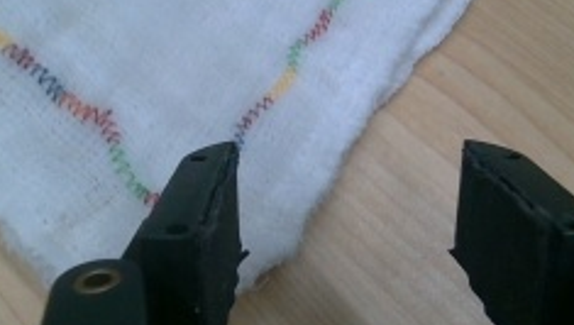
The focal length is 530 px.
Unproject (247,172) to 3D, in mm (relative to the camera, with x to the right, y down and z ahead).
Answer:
(-10, 2, 140)

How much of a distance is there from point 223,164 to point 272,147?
59mm

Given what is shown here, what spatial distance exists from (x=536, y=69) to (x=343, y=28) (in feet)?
0.222

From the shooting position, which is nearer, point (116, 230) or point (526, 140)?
point (116, 230)

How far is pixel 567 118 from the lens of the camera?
16.8 centimetres

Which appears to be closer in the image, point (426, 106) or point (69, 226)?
point (69, 226)

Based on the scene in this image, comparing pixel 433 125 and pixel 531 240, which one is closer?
pixel 531 240

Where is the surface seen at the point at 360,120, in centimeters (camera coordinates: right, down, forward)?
(2.2, -1.2, 15.5)

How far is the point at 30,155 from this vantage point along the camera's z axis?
14.2 cm

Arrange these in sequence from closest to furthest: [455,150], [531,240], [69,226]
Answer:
[531,240], [69,226], [455,150]

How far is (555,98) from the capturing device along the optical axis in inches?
6.75

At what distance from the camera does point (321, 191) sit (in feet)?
0.477

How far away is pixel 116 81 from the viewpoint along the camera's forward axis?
0.154 m

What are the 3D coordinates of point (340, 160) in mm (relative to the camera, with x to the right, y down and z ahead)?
(15, -1, 150)

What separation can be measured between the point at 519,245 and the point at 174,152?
0.097 metres

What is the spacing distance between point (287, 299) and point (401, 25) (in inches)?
3.73

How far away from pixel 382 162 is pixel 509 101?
51 mm

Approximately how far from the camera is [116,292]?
0.065 meters

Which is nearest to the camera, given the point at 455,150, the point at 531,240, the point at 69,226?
the point at 531,240

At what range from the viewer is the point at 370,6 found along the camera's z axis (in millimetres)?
174

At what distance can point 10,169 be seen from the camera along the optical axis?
0.458 ft

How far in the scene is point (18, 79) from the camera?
151mm

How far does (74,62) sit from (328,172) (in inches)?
3.17
